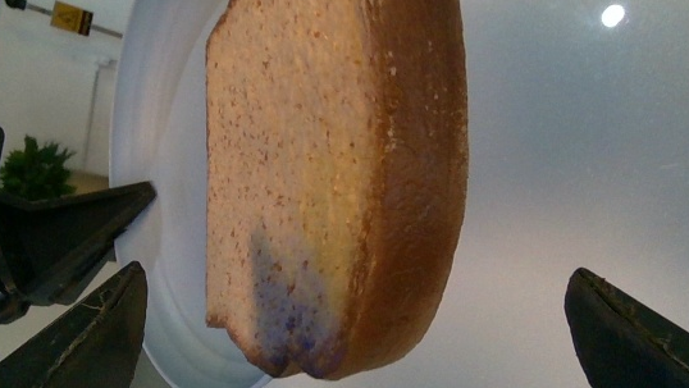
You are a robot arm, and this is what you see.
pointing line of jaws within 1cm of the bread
No

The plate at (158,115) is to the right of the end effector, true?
No

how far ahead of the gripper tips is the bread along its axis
That'd be 1.4cm.

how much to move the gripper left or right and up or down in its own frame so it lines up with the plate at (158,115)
Move 10.0cm left and 5.2cm down.

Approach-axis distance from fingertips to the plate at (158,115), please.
The plate at (158,115) is 19.7cm ahead.

